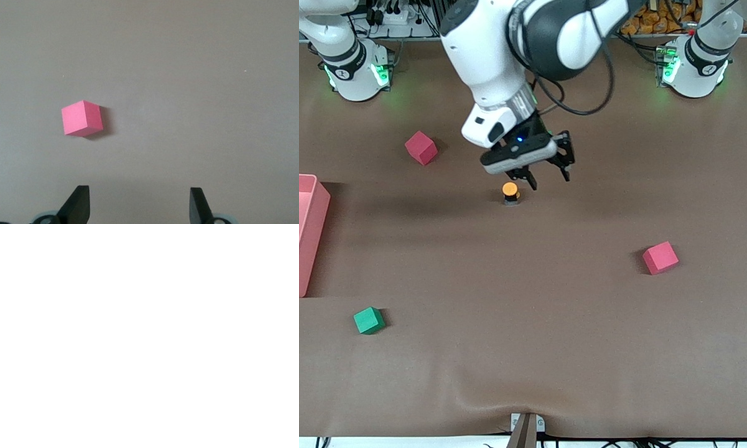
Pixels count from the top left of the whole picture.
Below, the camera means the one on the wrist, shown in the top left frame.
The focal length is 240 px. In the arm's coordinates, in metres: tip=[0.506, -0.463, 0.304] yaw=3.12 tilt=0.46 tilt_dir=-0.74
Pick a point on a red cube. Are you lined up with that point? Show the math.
Red cube: pixel (82, 118)
Where the gripper would land: (208, 178)
Offset right in the picture ≈ -0.238 m
Offset up in the picture ≈ 0.122 m
Picture right, in the arm's axes = (cos(yaw), sin(yaw)) = (cos(3.12), sin(3.12)) = (-1.000, 0.022)
Picture up, in the arm's axes = (-sin(yaw), cos(yaw)) = (-0.022, -1.000)
Move = offset right × picture right + offset up × picture up = -0.238 × (-1.000, 0.022) + 0.122 × (-0.022, -1.000) = (0.235, -0.127) m
Target = tip + move = (0.506, -0.463) + (0.235, -0.127) = (0.741, -0.590) m
Distance to move = √(0.235² + (-0.127)²) = 0.267 m
Lined up (within 0.02 m)? 0.267 ≥ 0.02, so no
